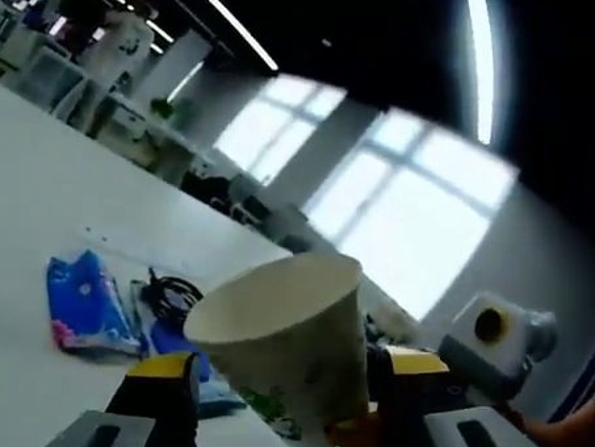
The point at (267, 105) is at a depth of 408 centimetres.
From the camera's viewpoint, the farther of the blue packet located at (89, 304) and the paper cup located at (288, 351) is the blue packet.
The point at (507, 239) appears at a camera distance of 197 centimetres.
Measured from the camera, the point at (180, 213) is 82 centimetres away.
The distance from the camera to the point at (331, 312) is 8 centimetres.
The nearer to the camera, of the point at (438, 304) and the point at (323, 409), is the point at (323, 409).
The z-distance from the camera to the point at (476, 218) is 218 centimetres.
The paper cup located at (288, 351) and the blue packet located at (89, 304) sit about 28 centimetres from each other.
